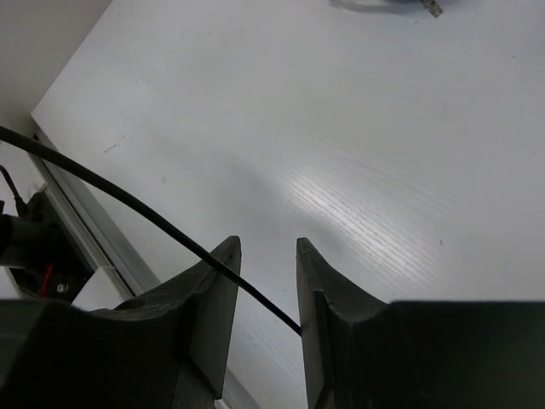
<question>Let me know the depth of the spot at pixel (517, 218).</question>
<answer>23.4 centimetres</answer>
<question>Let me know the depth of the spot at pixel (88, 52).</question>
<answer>57.8 centimetres</answer>
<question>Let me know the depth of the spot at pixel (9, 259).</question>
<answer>39.0 centimetres</answer>
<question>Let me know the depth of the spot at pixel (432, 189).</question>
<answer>26.5 centimetres</answer>
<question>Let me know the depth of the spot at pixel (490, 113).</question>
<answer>26.4 centimetres</answer>
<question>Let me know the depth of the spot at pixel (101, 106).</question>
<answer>50.6 centimetres</answer>
